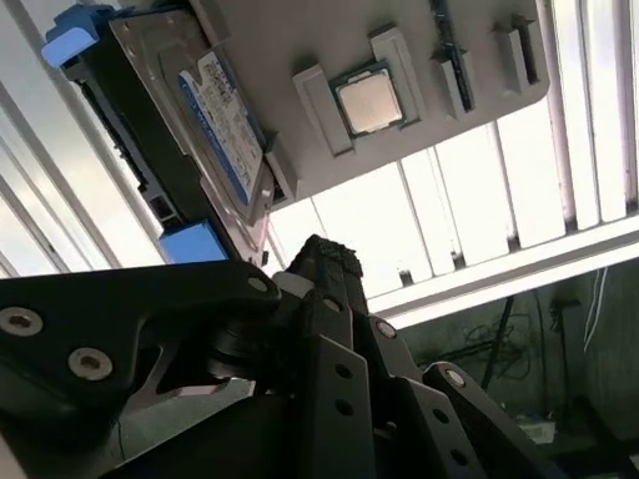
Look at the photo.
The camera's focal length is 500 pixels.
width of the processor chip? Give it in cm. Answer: Around 3.2 cm.
